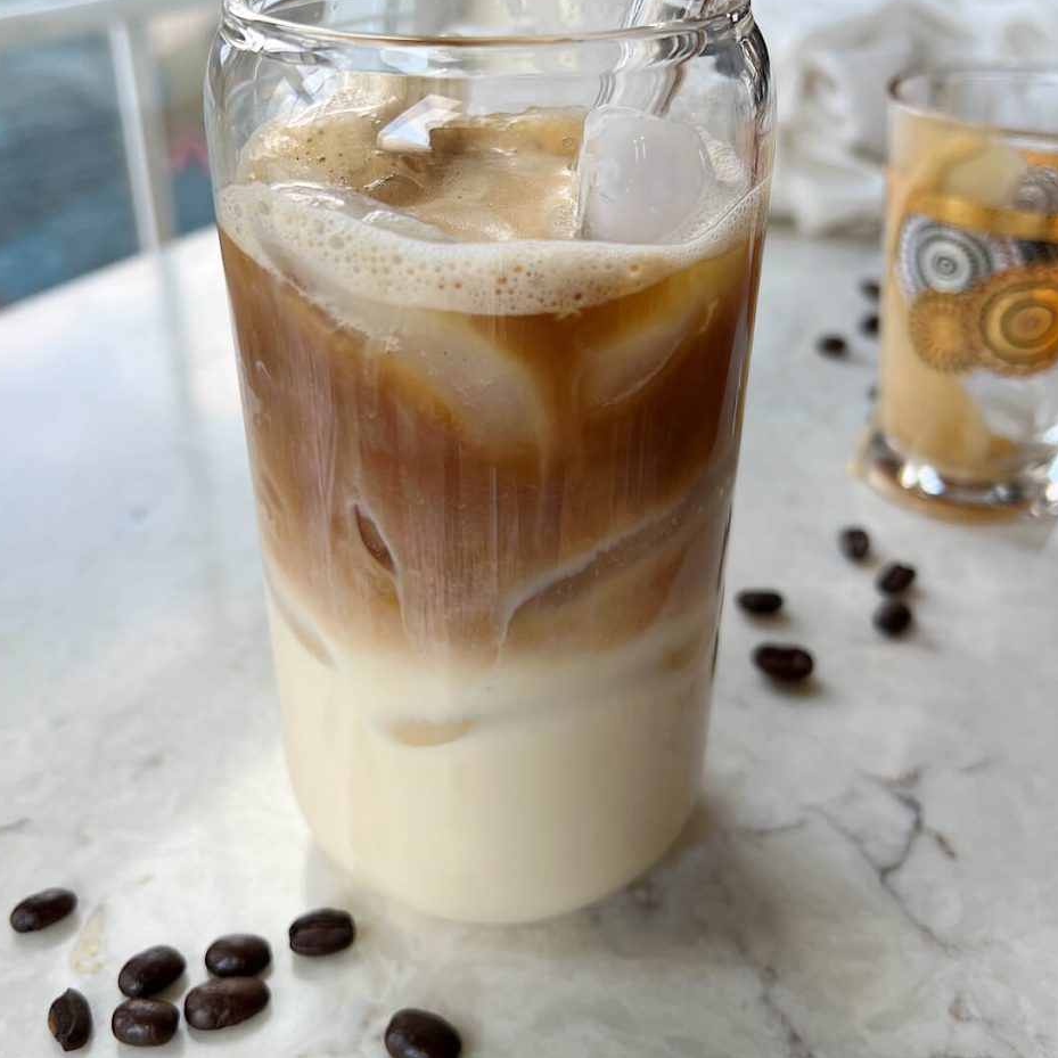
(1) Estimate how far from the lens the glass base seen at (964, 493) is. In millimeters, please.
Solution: Maybe 392 millimeters.
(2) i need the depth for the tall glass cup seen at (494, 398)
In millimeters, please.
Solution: Roughly 233 millimeters.
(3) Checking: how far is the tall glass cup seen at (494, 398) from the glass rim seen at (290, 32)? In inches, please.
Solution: Just about 2.1 inches.
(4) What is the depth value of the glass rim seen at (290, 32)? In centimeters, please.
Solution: The glass rim seen at (290, 32) sits about 22.8 centimeters away.
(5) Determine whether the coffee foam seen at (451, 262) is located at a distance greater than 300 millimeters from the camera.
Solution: No
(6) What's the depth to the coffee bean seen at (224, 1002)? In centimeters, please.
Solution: The coffee bean seen at (224, 1002) sits about 26.2 centimeters away.
